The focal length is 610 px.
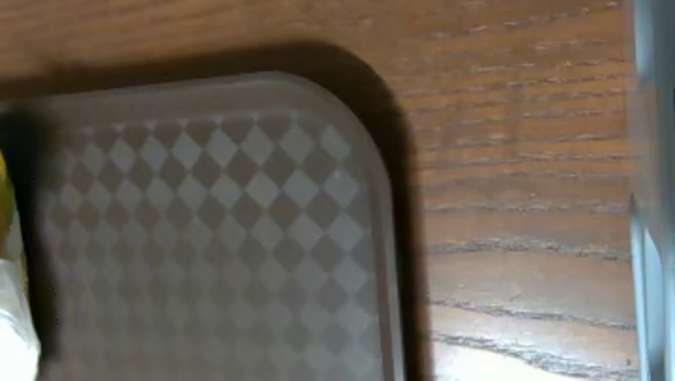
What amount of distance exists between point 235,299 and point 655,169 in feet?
0.654

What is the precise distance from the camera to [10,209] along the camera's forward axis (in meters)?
0.308

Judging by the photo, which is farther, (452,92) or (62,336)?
(62,336)

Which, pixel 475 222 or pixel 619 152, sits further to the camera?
pixel 475 222

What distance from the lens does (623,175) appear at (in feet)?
0.630

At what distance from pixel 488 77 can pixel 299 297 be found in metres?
0.115

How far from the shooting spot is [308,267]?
0.248 metres

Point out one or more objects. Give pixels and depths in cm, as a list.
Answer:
- rack (672, 284): 9.8 cm

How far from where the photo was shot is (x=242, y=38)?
24.9cm

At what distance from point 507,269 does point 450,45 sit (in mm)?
81

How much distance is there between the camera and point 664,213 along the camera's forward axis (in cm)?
9.9

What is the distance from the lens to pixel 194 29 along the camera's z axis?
25.9 centimetres

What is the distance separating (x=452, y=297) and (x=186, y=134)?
0.425ft

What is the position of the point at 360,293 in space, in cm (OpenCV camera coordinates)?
(1.0, 4.1, 23.9)

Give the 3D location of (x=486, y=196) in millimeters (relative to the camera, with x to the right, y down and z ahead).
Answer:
(54, 2, 214)

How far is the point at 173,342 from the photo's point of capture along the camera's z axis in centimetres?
28.7

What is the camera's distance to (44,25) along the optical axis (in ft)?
0.966

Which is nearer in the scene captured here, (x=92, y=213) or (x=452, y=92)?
(x=452, y=92)
